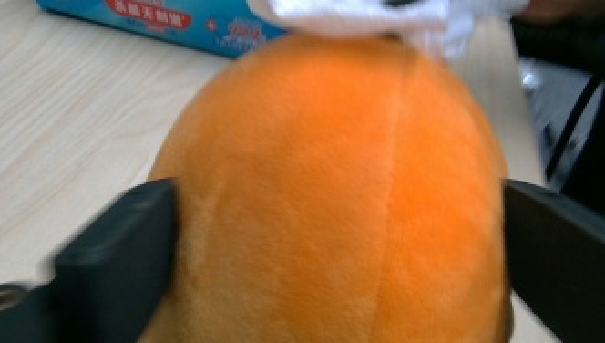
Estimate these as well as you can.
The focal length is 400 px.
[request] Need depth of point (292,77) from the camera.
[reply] about 8.2 cm
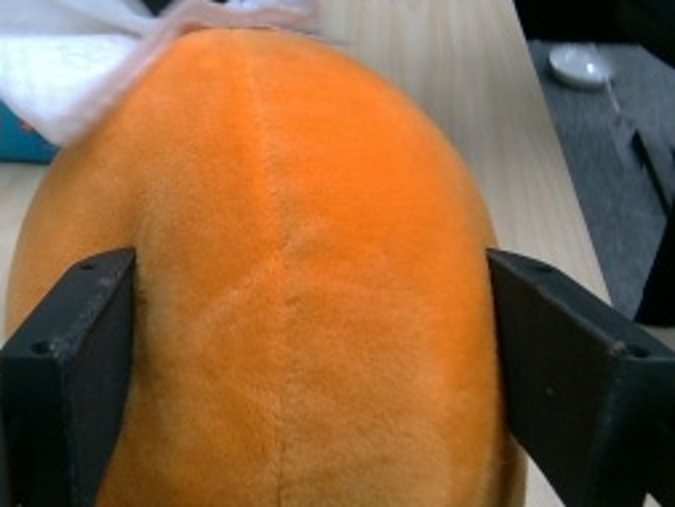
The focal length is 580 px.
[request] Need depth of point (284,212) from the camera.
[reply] about 8.1 cm
